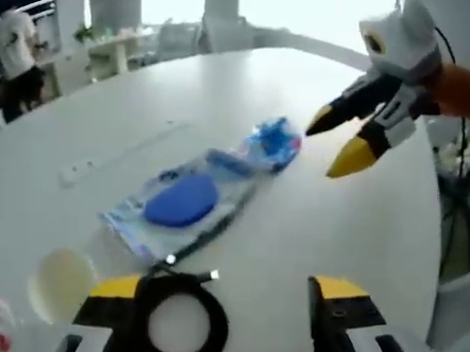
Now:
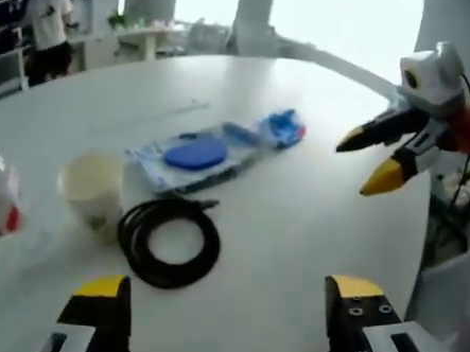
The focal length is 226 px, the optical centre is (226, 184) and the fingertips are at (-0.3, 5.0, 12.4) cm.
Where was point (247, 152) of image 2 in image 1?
[240, 188]
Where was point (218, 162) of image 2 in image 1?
[208, 211]
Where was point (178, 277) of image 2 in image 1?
out of view
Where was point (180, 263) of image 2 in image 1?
out of view
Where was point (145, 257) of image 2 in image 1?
[149, 349]
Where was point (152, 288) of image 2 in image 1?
out of view
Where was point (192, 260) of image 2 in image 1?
[200, 349]
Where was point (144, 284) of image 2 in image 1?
out of view
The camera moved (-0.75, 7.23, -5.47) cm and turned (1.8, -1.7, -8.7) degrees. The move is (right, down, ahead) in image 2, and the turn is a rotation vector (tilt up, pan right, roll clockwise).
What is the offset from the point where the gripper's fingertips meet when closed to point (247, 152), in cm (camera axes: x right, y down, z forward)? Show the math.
In image 1: (240, 188)
Lens distortion: small
Corrected for the turn = (240, 188) rotated by (-1.8, 1.7, 8.7) degrees = (245, 198)
Shift in y = 198 - 152 = 46 px
Pixels from centre = 198 - 184 = 14 px
Depth = (focal length * move down - pixels from centre * move ahead) / shift = (226 * 7.23 - 14 * (-5.47)) / 46 = (1633.98 - (-76.58)) / 46 = 1710.56 / 46 = 37.2 cm
Right of the camera = (x - centre x) * depth / focal length = (247 - 226) * 37.2 / 226 = 3.5 cm
Down from the camera = (y - centre y) * depth / focal length = (152 - 184) * 37.2 / 226 = -5.3 cm
Offset = (right, down, depth) - fingertips = (3.5, -5.3, 37.2) - (-0.3, 5.0, 12.4) = (3.8, -10.3, 24.8) cm
Between the fingers? no
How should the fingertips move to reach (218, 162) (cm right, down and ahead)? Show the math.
In image 1: (208, 211)
Lens distortion: small
Corrected for the turn = (208, 211) rotated by (-1.8, 1.7, 8.7) degrees = (210, 216)
Shift in y = 216 - 162 = 54 px
Pixels from centre = 216 - 184 = 32 px
Depth = (focal length * move down - pixels from centre * move ahead) / shift = (226 * 7.23 - 32 * (-5.47)) / 54 = (1633.98 - (-175.04)) / 54 = 1809.02 / 54 = 33.5 cm
Right of the camera = (x - centre x) * depth / focal length = (218 - 226) * 33.5 / 226 = -1.2 cm
Down from the camera = (y - centre y) * depth / focal length = (162 - 184) * 33.5 / 226 = -3.3 cm
Offset = (right, down, depth) - fingertips = (-1.2, -3.3, 33.5) - (-0.3, 5.0, 12.4) = (-0.9, -8.3, 21.1) cm
Between the fingers? no
